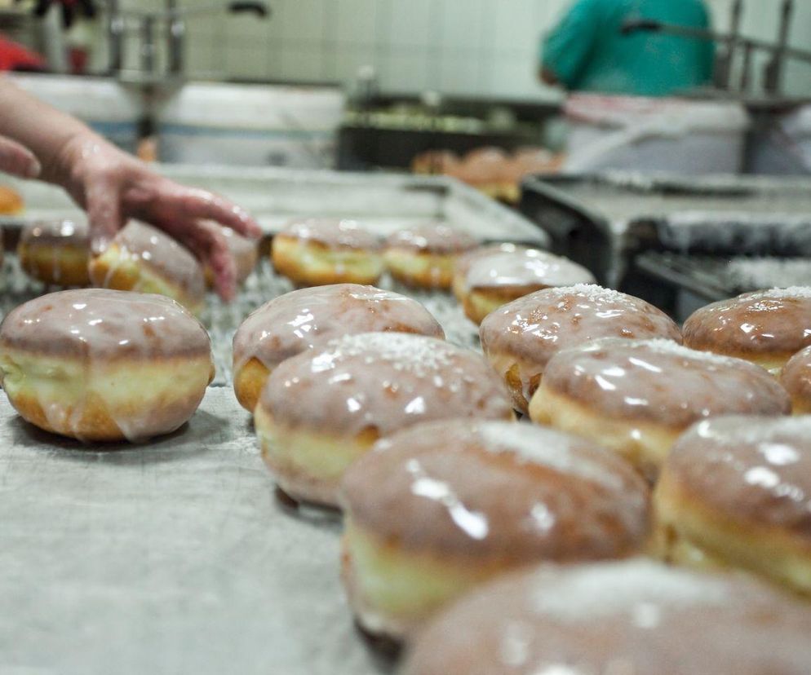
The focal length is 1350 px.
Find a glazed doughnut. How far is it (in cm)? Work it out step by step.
Location: (476, 513)
Edges: (343, 544), (637, 476)
Apparent span = sqrt((637 - 343)**2 + (544 - 476)**2) = 302 px
Physical span ~ 9.2 cm
Distance from the camera = focal length * physical span / apparent span = 1350 * 9.2 / 302 = 41.1 cm
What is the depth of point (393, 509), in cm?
41.0
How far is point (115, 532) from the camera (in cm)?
47.9
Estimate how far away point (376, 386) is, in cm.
48.7
